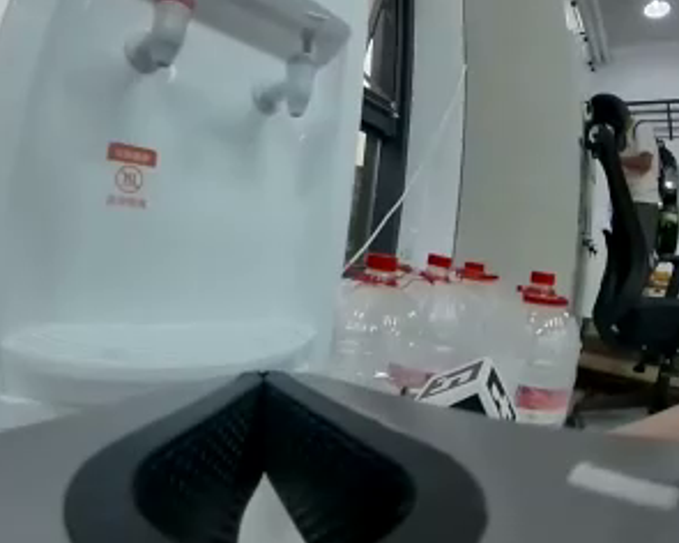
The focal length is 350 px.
By what amount is the spot at (512, 233) deeper than the spot at (125, 383)? Use a full sentence. Taking the spot at (125, 383) as the reference, the spot at (512, 233) is farther away by 99.3 cm.
By what amount is the spot at (463, 95) deeper than the spot at (408, 277)? Use a full sentence. Taking the spot at (408, 277) as the reference, the spot at (463, 95) is farther away by 52.6 cm.
Give the depth of the spot at (502, 249) relative to the camera. Use a full sentence. The range from the camera to the spot at (502, 249) is 118.7 cm.
Is the spot at (567, 203) more than 80 cm from where the picture was taken? Answer yes or no. yes
